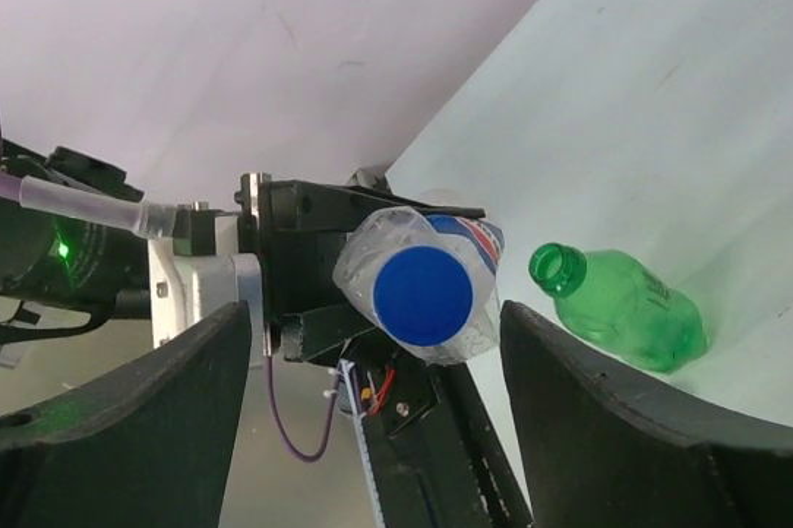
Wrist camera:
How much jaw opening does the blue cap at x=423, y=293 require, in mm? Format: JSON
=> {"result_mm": 29}
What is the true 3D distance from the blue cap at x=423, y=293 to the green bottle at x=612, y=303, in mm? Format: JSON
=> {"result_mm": 215}
